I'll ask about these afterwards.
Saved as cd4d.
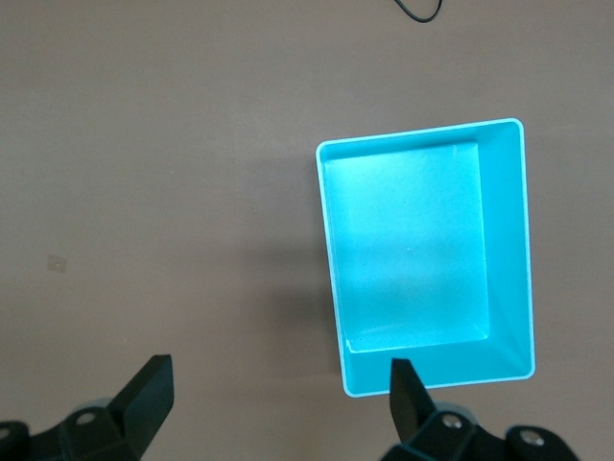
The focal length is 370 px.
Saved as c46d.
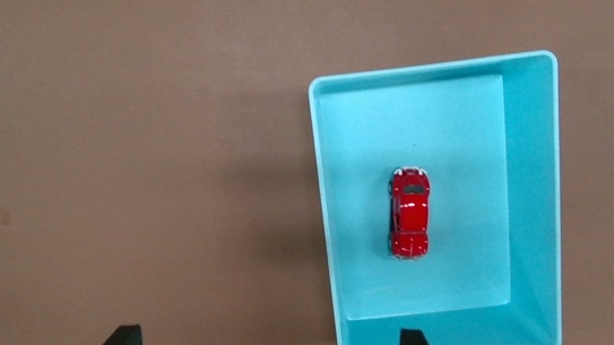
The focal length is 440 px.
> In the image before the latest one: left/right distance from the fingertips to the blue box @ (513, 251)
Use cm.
27.5 cm right
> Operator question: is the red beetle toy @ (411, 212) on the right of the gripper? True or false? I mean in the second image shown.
true
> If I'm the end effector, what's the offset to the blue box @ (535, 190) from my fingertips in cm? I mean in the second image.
27.0 cm right, then 1.2 cm up, then 31.8 cm forward
